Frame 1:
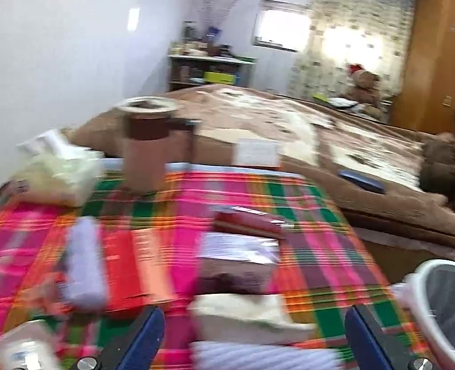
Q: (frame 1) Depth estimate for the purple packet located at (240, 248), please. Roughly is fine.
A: 244 mm
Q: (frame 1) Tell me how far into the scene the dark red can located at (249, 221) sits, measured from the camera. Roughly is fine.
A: 295 mm
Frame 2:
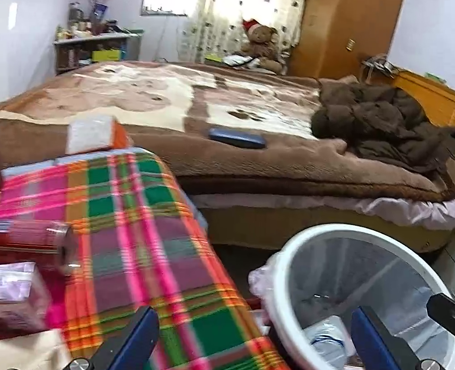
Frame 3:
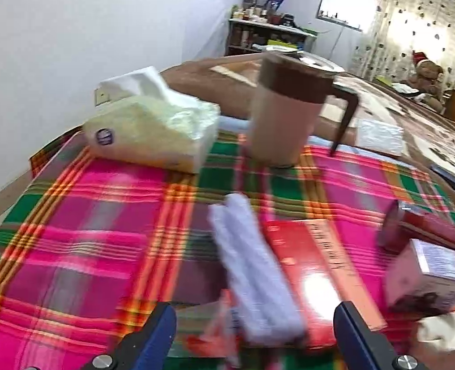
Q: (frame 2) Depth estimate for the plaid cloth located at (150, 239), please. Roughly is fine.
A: 274 mm
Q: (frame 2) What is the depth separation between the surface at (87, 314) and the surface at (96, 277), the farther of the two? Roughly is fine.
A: 34 mm
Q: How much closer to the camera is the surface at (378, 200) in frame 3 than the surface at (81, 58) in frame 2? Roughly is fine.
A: 1730 mm
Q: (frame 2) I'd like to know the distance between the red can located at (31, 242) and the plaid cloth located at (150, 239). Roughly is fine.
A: 123 mm
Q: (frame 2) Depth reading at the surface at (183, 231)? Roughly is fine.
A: 293 mm
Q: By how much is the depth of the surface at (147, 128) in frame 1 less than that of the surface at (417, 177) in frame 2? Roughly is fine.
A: 336 mm
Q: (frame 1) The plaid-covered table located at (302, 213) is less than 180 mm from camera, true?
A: no
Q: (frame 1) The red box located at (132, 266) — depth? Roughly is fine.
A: 253 mm
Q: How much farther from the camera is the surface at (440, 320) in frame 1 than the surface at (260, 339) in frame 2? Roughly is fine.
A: 160 mm
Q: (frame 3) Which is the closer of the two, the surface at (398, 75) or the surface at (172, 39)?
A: the surface at (172, 39)
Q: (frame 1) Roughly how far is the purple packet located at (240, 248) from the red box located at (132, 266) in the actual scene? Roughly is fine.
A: 108 mm
